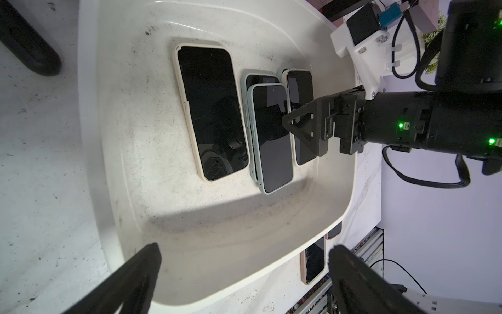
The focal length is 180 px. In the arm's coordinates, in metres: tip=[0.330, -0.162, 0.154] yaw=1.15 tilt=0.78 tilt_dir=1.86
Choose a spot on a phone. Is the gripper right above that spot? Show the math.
Phone: pixel (203, 62)
Where the gripper would land: (176, 202)
Gap right in the image ~ 0.026 m
Gap up in the image ~ 0.153 m
Image right, in the arm's axes = (cos(yaw), sin(yaw)) = (cos(1.15), sin(1.15)) = (0.408, 0.913)
Image up, in the arm's axes = (-sin(yaw), cos(yaw)) = (-0.913, 0.408)
Move = gap right * image right + gap up * image up = 0.026 * (0.408, 0.913) + 0.153 * (-0.913, 0.408) = (-0.129, 0.086) m
New position = tip + move = (0.330, -0.162) + (-0.129, 0.086) = (0.201, -0.076) m
Distance to move = sqrt((-0.129)**2 + 0.086**2) = 0.155 m
Lined up (within 0.02 m)? 0.155 >= 0.02, so no
